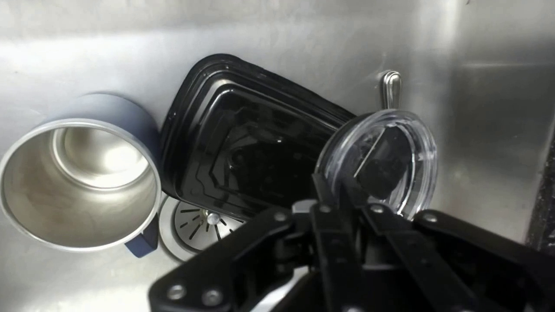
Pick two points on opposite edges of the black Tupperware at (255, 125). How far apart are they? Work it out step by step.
Physical size ≈ 13.6 cm
Opposite edges: (213, 210), (280, 76)
Size in pixels = √((280 − 213)² + (210 − 76)²) = 150 px
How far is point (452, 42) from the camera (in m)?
0.327
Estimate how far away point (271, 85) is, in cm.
27.8
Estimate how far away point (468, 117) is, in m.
0.328
